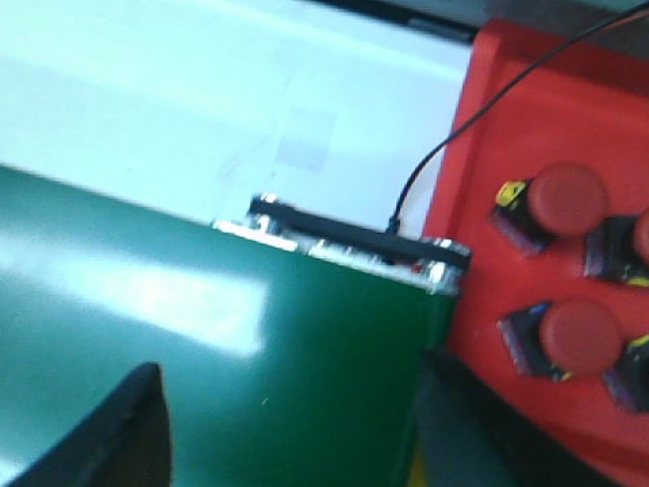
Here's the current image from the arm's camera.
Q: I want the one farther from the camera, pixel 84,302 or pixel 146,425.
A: pixel 84,302
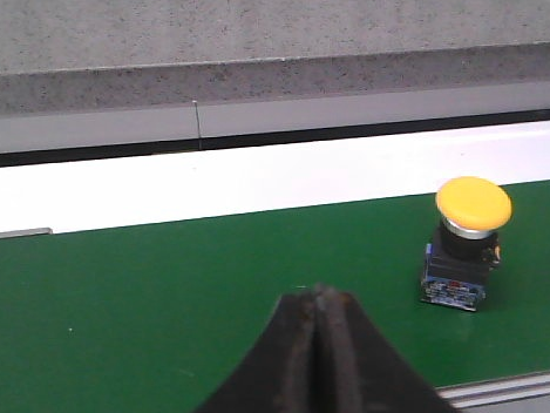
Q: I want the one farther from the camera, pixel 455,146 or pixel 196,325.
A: pixel 455,146
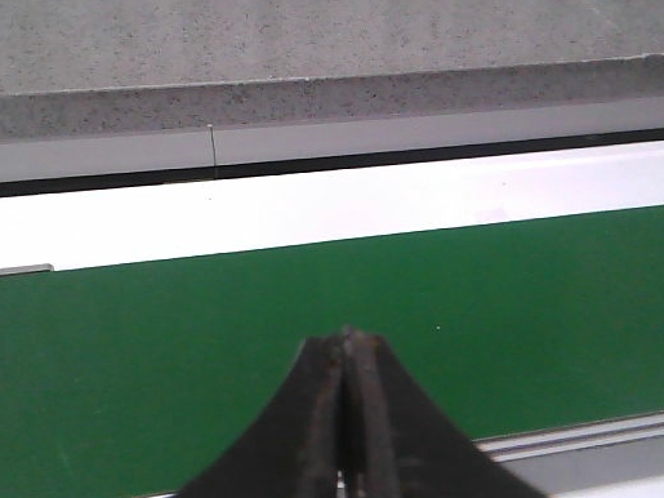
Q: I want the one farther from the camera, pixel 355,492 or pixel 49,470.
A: pixel 49,470
